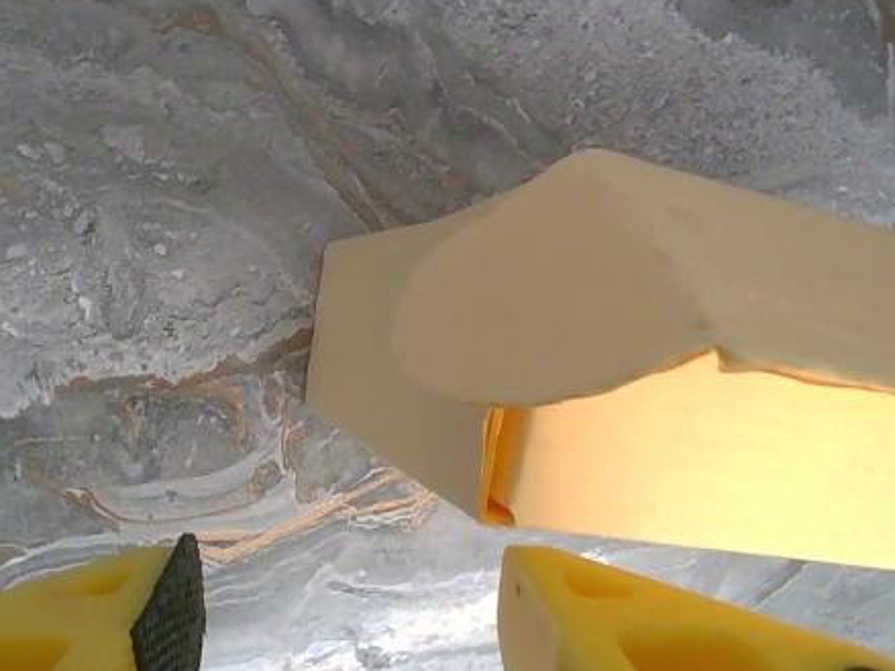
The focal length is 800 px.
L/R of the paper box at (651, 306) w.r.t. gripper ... Right.
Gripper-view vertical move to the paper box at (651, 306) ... Up.
